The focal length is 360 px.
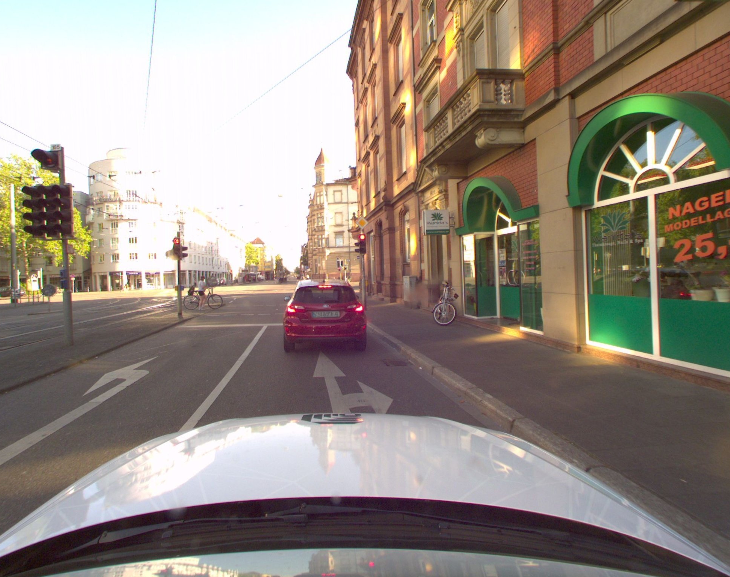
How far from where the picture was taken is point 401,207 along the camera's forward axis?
16.3 metres

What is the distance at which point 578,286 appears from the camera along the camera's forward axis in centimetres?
654

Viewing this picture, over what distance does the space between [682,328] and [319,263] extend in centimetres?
6514

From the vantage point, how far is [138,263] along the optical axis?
197ft

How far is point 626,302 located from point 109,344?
9.72 meters

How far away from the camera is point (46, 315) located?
15748 mm

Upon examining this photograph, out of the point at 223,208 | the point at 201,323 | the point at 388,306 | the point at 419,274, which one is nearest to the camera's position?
the point at 201,323

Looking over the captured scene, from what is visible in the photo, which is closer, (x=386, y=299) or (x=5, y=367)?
(x=5, y=367)

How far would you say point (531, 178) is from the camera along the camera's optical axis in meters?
7.51

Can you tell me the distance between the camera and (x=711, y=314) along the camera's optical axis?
4726 mm

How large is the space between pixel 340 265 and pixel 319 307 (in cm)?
5905

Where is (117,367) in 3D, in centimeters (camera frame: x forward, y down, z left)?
(599, 136, 434)

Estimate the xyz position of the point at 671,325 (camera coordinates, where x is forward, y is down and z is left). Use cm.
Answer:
(517, 46, -390)

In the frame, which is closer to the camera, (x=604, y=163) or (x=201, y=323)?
(x=604, y=163)

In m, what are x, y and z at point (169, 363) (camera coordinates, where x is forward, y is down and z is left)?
(6.35, 1.34, 3.57)

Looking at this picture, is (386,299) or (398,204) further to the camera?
(386,299)

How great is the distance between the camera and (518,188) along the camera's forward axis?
791 cm

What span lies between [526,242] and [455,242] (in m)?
3.15

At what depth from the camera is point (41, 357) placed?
6390 mm

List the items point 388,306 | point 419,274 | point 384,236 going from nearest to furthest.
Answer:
point 419,274, point 388,306, point 384,236

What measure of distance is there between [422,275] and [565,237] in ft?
25.2

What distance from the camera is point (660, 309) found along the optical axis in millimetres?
5293

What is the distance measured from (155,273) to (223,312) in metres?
56.3
